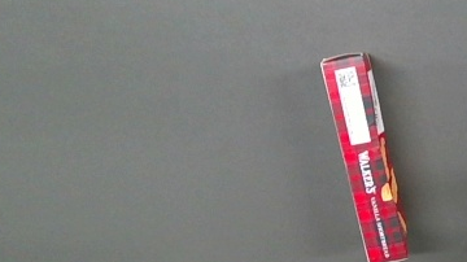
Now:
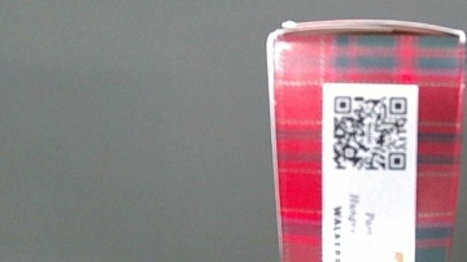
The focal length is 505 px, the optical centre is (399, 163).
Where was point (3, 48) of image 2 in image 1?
[38, 187]
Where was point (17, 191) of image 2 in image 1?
out of view
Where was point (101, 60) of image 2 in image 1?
[129, 185]
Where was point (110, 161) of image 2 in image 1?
out of view
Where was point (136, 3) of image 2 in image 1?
[157, 129]
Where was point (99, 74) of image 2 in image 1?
[127, 198]
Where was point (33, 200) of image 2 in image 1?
out of view
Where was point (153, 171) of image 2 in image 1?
out of view
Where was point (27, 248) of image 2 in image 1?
out of view
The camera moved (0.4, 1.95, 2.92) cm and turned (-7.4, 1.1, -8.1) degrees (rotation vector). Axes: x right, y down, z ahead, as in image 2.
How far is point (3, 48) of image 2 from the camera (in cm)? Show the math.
Match in image 1: (38, 187)
Lens distortion: small
Corrected for the turn = (38, 187) rotated by (7.4, -1.1, 8.1) degrees = (25, 69)
Shift in x = 25 - 3 = 22 px
Pixels from centre = 25 - 399 = -374 px
Depth = (focal length · move right - pixels from centre · move ahead) / shift = (505 · 0.4 - (-374) · 2.92) / 22 = (202 - (-1092.08)) / 22 = 1294.08 / 22 = 58.8 cm
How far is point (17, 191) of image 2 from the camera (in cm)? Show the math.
Match in image 1: out of view, so can't triangulate
Depth by eye ≈ 64.5 cm
